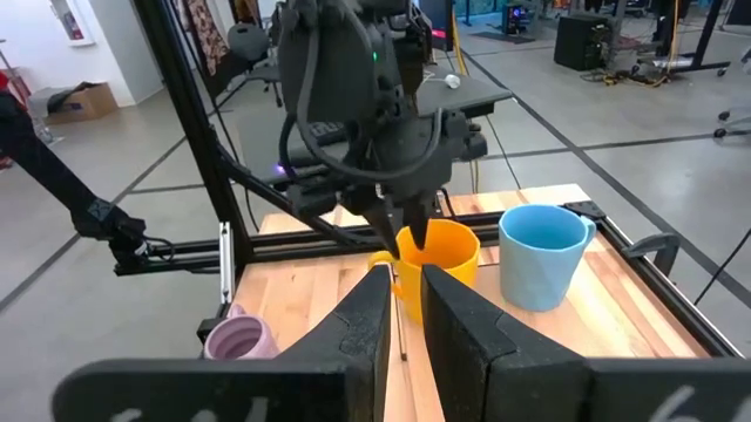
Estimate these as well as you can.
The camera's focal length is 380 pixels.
Operator: The blue mug at column 540, row 254 — how far ahead of the fingertips along the approach axis?
Options: 6 in | 10 in | 17 in
Robot: 10 in
Operator: Measure the sideways offset of the orange mug at column 445, row 251 from the jaws.
Options: 3 in left | 3 in right
Robot: 3 in right
Operator: In the left-right direction, how far is the blue mug at column 540, row 254 from the fingers?
Options: 6 in right | 6 in left
Robot: 6 in right
